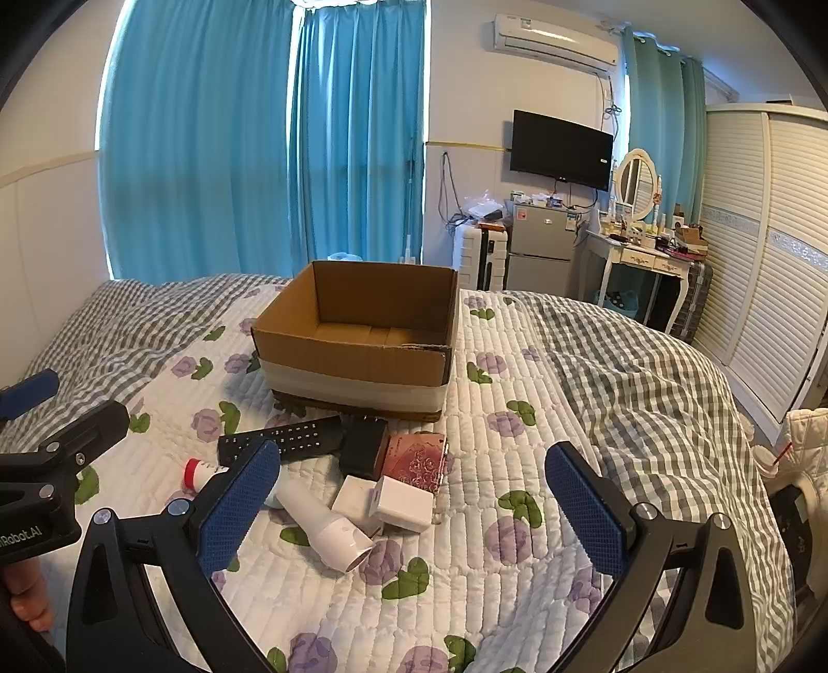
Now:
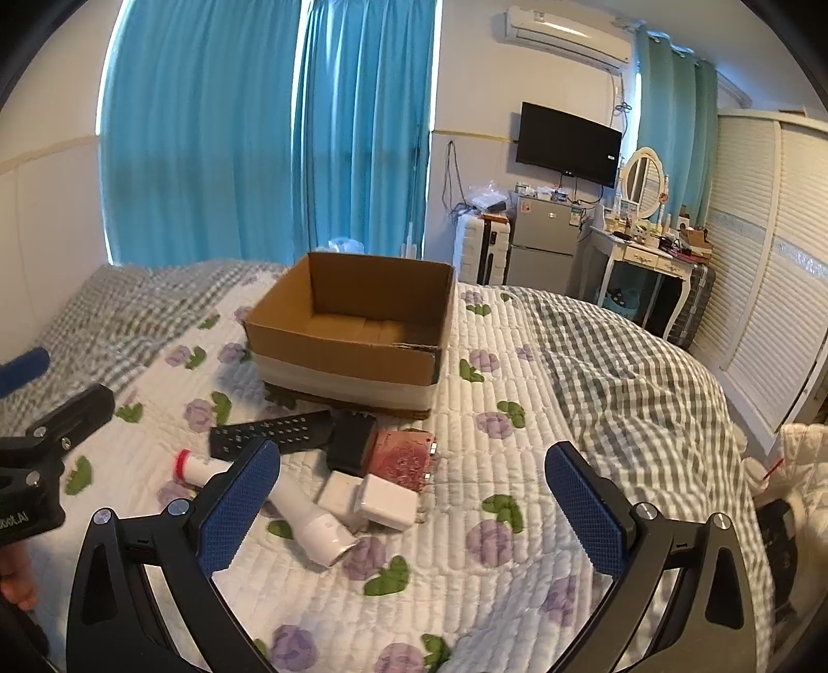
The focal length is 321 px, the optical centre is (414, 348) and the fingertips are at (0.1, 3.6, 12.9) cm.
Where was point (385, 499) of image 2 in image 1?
[400, 501]
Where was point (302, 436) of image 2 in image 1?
[313, 442]
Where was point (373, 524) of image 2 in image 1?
[389, 527]
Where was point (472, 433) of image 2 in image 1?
[484, 432]
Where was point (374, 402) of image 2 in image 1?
[384, 406]
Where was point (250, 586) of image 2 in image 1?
[264, 594]
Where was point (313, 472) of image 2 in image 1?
[325, 478]
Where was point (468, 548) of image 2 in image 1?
[487, 546]
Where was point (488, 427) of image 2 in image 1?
[499, 427]
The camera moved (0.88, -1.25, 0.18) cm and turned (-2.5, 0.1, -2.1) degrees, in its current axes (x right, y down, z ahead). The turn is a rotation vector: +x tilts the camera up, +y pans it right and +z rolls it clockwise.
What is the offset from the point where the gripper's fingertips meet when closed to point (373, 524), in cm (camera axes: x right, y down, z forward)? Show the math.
Match in image 1: (389, 527)
Lens distortion: noticeable, but triangulation still works here
Without the rotation = (389, 527) rotated by (2.5, -0.1, 2.1) degrees = (383, 508)
Disparity in y = 508 − 524 = -16 px
Pixels from centre = 508 − 348 = 160 px
Depth = (focal length × move down − pixels from centre × move ahead) ÷ disparity = (321 × (-1.25) − 160 × 0.18) ÷ (-16) = (-401.25 − 28.8) ÷ (-16) = -430.05 ÷ (-16) = 26.9 cm
Right of the camera ≈ -3.8 cm
Down from the camera ≈ 16.7 cm
Offset = (right, down, depth) − fingertips = (-3.8, 16.7, 26.9) − (0.1, 3.6, 12.9) = (-3.9, 13.1, 14.0) cm
Is that point where the fingertips would close? no
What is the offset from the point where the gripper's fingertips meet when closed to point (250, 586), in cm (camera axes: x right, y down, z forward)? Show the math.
Match in image 1: (264, 594)
Lens distortion: too large to triangulate
Depth ≈ 19.0 cm
Right of the camera ≈ -14.0 cm
Down from the camera ≈ 20.4 cm
Offset = (right, down, depth) − fingertips = (-14.0, 20.4, 19.0) − (0.1, 3.6, 12.9) = (-14.1, 16.8, 6.1) cm
Is that point where the fingertips would close? no
